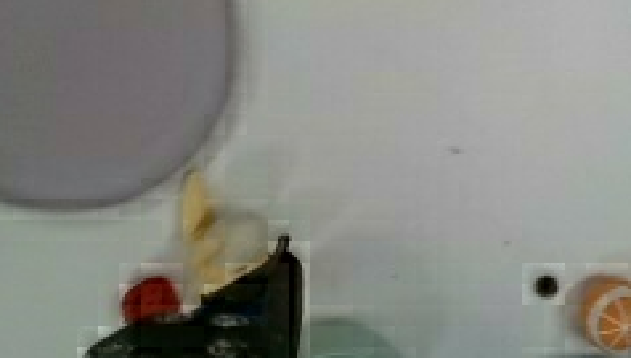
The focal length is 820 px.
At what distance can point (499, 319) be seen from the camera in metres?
0.55

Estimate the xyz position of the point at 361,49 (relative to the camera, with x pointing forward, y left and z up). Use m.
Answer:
(0.544, -0.031, 0.087)

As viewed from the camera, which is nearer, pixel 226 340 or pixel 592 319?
pixel 226 340

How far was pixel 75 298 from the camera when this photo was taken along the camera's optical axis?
54.2 cm

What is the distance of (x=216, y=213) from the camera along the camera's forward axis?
1.796 ft

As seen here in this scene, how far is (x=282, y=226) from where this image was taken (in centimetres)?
54.9

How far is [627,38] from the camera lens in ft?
1.79

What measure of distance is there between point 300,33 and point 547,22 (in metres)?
0.17

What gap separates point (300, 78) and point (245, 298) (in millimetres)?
422

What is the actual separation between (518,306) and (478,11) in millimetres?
200

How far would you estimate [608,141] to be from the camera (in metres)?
0.55

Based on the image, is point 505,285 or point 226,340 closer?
point 226,340

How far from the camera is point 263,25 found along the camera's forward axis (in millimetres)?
543

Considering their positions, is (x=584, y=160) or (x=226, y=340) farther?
(x=584, y=160)

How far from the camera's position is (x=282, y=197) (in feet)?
1.80

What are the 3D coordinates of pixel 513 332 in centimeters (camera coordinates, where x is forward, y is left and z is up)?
(55.4, -13.3, -10.3)

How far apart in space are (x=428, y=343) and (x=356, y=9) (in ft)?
0.75

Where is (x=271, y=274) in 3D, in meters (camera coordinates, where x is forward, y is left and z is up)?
(0.143, 0.008, -0.017)

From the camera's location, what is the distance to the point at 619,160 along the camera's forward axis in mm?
549

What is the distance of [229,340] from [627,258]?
1.598 ft

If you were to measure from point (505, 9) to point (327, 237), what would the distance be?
195 millimetres
